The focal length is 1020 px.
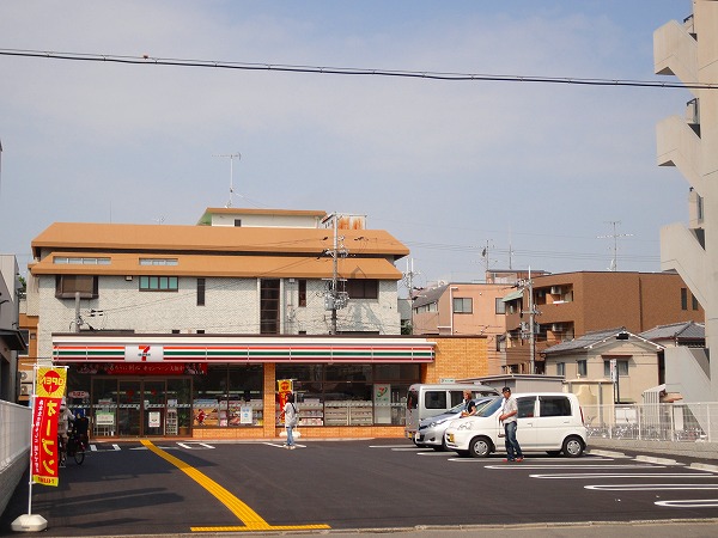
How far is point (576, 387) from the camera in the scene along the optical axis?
134 ft

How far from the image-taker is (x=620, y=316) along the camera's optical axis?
2849 inches

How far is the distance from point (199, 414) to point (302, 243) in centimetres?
2024

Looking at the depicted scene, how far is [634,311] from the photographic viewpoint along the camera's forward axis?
73.1m

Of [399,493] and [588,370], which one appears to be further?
[588,370]

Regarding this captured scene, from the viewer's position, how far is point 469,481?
19.5 meters

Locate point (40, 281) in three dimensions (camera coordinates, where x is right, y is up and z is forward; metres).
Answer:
(-17.85, -0.70, 57.03)

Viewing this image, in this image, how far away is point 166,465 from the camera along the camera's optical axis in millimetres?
23656

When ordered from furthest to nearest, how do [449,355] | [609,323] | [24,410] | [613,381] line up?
[609,323] → [449,355] → [613,381] → [24,410]

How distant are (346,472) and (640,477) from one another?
5981 mm

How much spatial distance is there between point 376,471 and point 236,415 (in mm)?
24872

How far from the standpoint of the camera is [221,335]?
45250mm

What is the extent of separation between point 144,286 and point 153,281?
0.62 m

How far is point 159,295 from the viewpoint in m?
58.7

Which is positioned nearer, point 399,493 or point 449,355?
point 399,493

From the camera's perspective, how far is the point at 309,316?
202 feet

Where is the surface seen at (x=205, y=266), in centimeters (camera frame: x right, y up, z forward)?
(-902, 18, 5981)

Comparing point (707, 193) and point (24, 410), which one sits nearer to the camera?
point (24, 410)

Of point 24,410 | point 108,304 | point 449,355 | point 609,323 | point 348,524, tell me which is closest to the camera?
point 348,524

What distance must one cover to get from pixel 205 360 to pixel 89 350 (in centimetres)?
493

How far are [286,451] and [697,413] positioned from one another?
12111 millimetres

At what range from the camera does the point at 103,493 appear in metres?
17.5

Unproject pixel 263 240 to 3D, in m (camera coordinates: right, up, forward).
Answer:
(-5.92, 1.75, 63.47)
